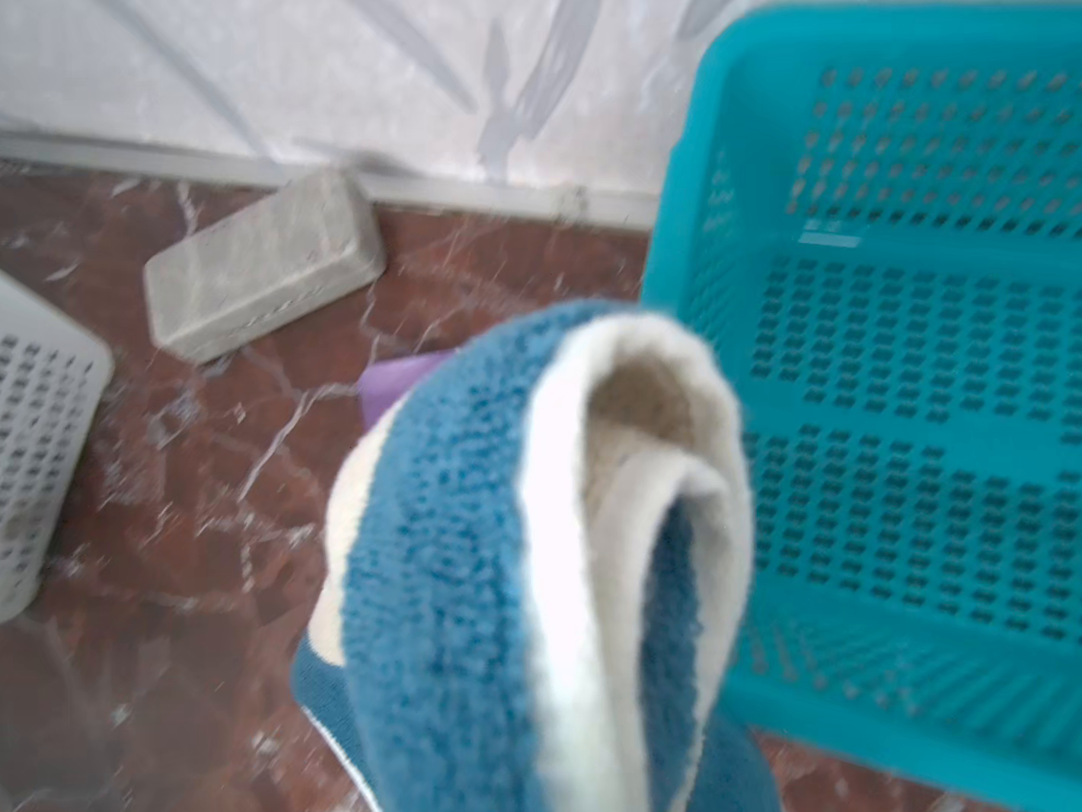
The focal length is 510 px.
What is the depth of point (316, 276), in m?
0.333
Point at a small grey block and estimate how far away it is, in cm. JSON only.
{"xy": [291, 251], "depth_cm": 33.2}
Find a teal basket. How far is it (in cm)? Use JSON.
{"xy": [991, 248], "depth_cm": 27.4}
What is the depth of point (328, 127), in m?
0.363
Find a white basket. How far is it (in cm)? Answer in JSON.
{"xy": [22, 372], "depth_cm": 32.4}
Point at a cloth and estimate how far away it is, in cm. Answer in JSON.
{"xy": [580, 743], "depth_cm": 5.9}
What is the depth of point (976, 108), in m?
0.222
